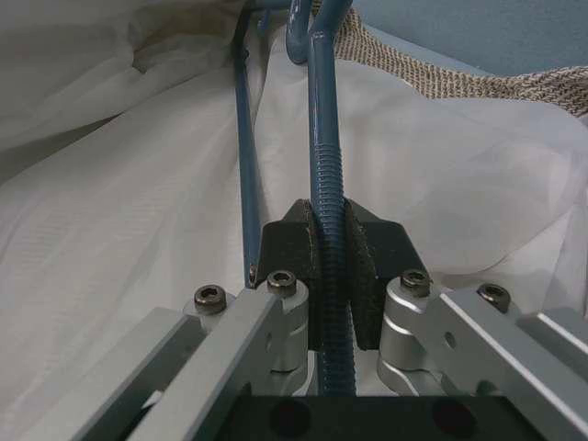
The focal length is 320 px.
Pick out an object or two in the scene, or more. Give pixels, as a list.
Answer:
- hanger (323, 138)

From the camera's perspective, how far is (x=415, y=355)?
10.8 cm

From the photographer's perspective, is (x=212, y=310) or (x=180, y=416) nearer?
(x=180, y=416)

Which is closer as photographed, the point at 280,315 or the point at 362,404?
the point at 362,404

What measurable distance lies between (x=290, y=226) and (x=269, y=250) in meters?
0.02

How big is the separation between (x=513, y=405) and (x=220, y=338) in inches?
2.67

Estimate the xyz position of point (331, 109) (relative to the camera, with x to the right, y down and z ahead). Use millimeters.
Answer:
(21, -54, 174)

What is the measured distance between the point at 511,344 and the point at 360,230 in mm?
69

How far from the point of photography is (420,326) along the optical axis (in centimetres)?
10.2

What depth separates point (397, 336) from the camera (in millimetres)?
108

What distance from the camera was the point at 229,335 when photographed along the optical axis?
0.266 feet

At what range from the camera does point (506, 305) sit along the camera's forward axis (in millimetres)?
98

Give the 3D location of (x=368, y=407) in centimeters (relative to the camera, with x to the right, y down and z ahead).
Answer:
(1.6, 4.2, 6.6)

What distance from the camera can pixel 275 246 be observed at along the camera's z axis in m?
0.13

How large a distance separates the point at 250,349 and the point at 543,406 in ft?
0.20

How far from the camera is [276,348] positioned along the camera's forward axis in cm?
9.6

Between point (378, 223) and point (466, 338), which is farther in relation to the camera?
point (378, 223)

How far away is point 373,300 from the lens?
11.5 centimetres
